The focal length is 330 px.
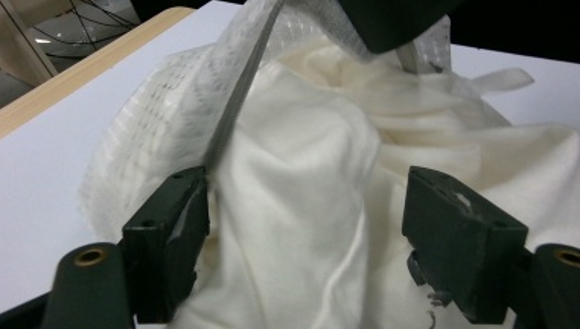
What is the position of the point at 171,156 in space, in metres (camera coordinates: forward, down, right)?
(0.100, -0.003, -0.036)

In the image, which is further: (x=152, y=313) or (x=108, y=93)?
(x=108, y=93)

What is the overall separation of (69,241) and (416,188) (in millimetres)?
250

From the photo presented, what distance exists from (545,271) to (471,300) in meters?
0.02

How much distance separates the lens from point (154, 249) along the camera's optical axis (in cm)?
6.6

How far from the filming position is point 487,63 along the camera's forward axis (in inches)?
14.02

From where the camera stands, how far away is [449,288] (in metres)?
0.08

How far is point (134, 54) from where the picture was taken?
41.4cm

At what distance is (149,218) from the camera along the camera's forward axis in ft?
0.23

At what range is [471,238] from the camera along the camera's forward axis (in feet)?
0.24

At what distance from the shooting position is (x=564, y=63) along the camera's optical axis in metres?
0.34

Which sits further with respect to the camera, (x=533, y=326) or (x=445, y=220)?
(x=445, y=220)

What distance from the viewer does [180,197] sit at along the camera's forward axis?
7.9 centimetres

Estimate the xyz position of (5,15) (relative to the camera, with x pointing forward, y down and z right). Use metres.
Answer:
(1.185, -0.549, -1.052)

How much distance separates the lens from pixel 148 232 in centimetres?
6.6

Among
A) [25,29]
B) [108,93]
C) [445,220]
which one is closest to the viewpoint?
[445,220]

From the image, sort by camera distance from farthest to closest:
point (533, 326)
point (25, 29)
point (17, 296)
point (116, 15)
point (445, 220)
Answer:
point (116, 15) → point (25, 29) → point (17, 296) → point (445, 220) → point (533, 326)

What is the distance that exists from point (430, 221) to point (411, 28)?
0.160ft

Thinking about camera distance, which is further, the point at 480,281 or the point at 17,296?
the point at 17,296

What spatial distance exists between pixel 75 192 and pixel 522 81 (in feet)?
1.36

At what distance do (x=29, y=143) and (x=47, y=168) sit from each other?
0.05 metres

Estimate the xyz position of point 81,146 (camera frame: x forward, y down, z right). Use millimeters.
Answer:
(303, -16, -196)

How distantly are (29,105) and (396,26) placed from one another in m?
0.44
